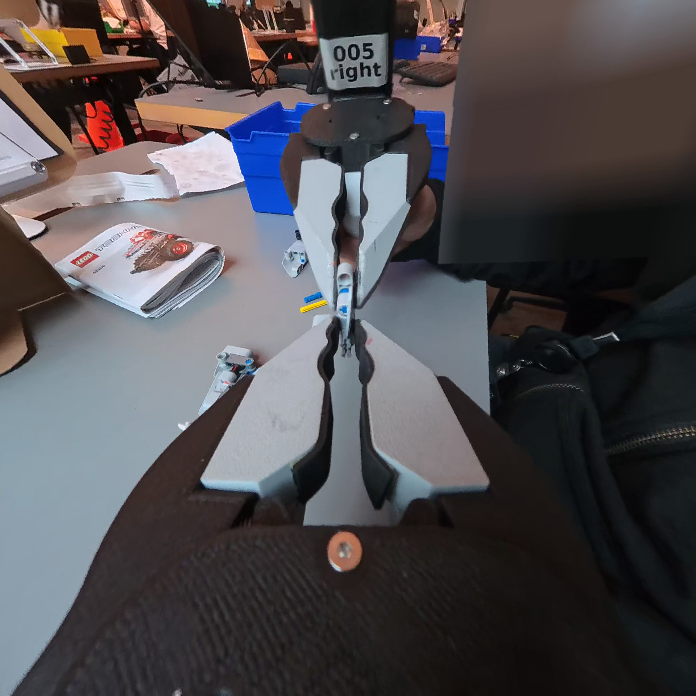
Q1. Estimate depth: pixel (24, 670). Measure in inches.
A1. I'd say 4.9 inches.

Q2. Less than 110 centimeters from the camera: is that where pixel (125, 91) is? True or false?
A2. False.

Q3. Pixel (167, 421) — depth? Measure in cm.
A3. Roughly 20.4 centimeters from the viewpoint.

